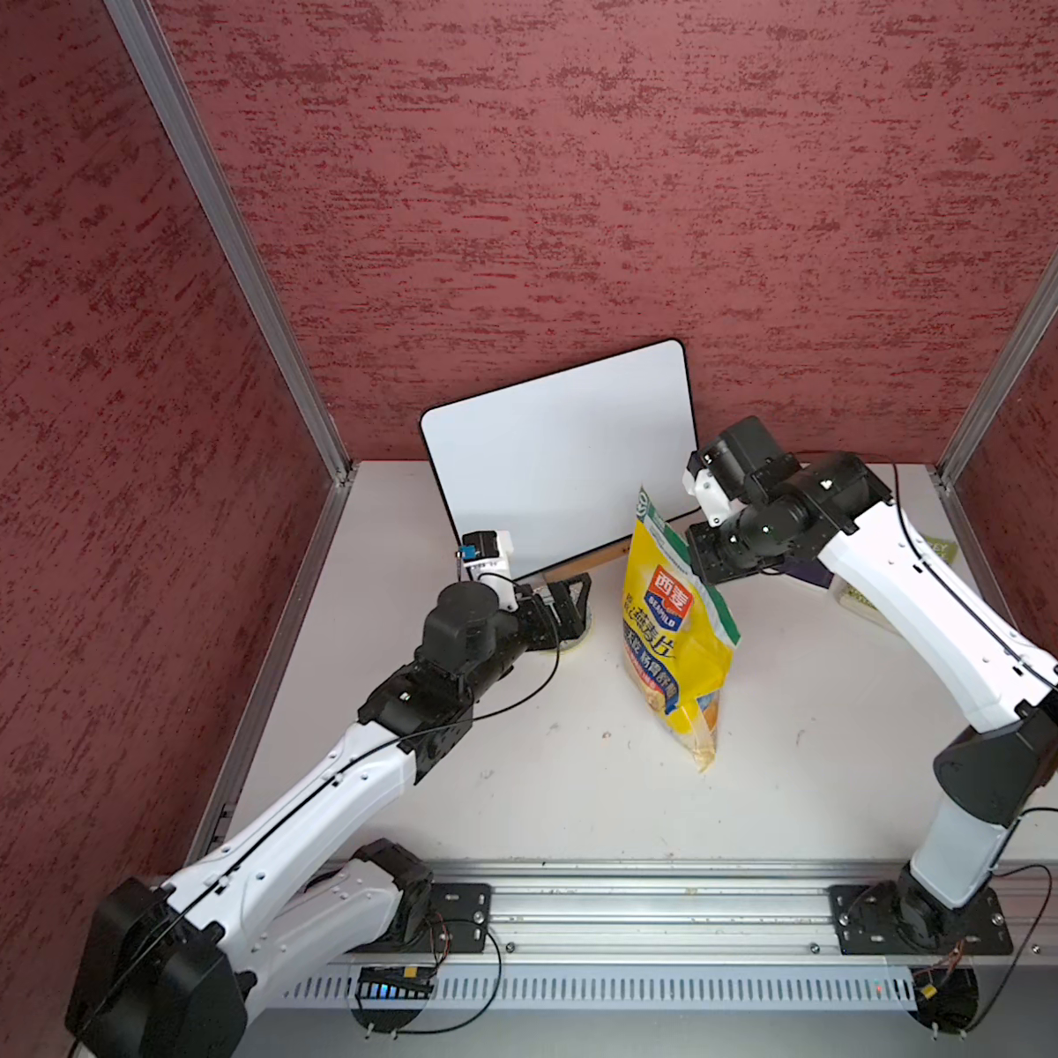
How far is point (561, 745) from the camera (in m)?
0.892
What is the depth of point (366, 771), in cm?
51.3
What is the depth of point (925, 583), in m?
0.485
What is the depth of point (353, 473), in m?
1.243
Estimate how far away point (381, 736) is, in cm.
54.3
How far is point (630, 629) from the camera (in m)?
0.881
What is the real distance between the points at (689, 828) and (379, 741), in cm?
47.3
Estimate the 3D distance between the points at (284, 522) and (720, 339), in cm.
79.2
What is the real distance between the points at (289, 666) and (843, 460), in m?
0.851
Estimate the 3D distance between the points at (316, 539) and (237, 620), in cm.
26.0
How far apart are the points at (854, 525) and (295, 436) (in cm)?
98.7
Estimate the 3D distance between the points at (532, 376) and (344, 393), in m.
0.437
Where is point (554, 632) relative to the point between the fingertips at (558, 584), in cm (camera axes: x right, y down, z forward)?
0.4, 4.3, -9.5
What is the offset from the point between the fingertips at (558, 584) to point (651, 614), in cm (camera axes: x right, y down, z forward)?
11.8, 4.5, 6.2
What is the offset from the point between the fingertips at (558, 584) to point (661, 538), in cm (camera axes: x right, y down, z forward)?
13.0, -5.7, 3.8
